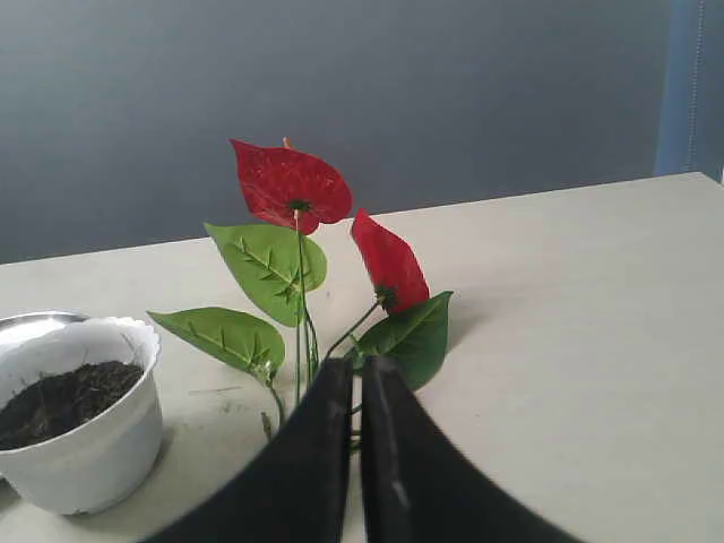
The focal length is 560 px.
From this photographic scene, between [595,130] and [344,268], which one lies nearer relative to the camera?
[344,268]

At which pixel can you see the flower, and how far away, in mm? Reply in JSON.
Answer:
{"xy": [298, 187], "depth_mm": 454}

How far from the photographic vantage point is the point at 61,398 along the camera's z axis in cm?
36.7

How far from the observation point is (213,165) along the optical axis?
38.12 inches

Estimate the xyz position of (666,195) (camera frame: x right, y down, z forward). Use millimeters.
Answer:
(338, -59, 621)

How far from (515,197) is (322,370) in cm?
60.3

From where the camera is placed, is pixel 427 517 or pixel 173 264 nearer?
pixel 427 517

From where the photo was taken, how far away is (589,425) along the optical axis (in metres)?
0.357

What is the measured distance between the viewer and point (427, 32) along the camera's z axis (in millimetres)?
882

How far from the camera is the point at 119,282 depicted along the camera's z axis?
63.9cm

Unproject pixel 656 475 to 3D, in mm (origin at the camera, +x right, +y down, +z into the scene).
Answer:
(167, 128, 318)

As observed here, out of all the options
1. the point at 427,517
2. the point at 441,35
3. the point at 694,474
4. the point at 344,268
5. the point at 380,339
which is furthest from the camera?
the point at 441,35

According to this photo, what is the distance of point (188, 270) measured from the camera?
2.088 feet

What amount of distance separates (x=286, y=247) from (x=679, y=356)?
0.300 metres

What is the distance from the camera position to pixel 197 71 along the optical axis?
89.5cm

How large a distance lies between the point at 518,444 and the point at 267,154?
0.277 metres

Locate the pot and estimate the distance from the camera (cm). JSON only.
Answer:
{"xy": [80, 436], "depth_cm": 30.8}

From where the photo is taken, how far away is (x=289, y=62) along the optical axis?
0.895 m

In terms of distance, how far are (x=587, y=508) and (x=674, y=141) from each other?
842 millimetres
